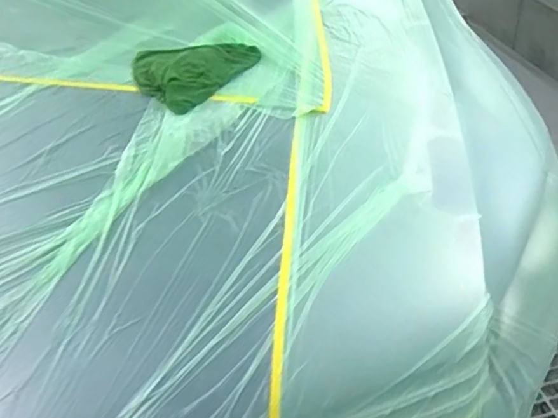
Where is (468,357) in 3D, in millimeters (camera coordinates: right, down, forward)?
(299, 234, 783)

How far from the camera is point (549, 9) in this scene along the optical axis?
2.013 meters

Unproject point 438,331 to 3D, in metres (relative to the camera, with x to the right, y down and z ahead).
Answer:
(0.255, 0.196, 0.791)

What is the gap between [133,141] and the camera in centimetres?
85.5

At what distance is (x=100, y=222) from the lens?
79.8 centimetres

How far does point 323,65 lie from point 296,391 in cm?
62.5

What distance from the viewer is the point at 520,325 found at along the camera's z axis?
0.852 m

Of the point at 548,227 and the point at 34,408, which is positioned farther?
the point at 548,227

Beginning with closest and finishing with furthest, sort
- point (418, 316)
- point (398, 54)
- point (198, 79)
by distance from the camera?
point (418, 316) < point (198, 79) < point (398, 54)

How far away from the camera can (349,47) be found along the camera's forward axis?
103.7 cm

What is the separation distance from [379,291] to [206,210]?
317 mm

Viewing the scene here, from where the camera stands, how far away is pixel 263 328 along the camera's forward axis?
29.80 inches

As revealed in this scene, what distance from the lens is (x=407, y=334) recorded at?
0.802m

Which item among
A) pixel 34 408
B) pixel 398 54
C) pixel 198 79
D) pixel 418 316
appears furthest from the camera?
pixel 398 54

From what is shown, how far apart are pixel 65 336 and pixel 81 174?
261 millimetres

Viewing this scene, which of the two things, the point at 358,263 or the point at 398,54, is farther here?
the point at 398,54

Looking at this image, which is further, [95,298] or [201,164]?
[201,164]

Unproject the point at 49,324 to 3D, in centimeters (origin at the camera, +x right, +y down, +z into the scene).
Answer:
(-33.7, 17.0, 73.1)

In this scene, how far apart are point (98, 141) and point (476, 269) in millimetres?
674

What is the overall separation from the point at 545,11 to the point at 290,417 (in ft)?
6.655

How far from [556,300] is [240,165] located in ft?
2.099

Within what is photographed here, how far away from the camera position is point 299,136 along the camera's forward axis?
0.918 metres

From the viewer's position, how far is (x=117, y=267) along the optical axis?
2.526 ft
